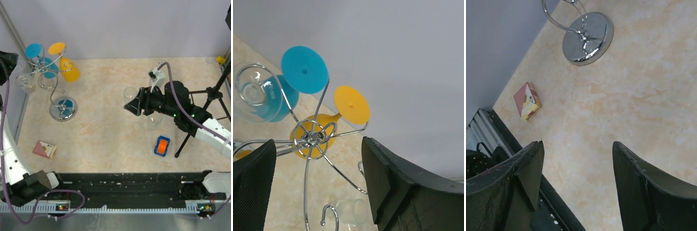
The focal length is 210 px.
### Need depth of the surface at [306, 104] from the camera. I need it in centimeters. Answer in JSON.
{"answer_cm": 73.1}

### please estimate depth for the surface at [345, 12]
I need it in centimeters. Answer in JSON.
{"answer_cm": 51.3}

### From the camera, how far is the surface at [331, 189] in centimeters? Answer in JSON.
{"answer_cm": 69.6}

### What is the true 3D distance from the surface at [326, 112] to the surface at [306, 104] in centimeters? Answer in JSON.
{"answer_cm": 9.6}

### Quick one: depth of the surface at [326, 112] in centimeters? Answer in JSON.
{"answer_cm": 79.6}

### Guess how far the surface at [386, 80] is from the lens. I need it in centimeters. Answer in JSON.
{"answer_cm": 66.6}

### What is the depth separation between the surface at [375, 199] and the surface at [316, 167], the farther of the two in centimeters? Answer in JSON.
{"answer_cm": 56.0}

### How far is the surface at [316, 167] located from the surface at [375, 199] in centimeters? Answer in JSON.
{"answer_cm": 58.6}

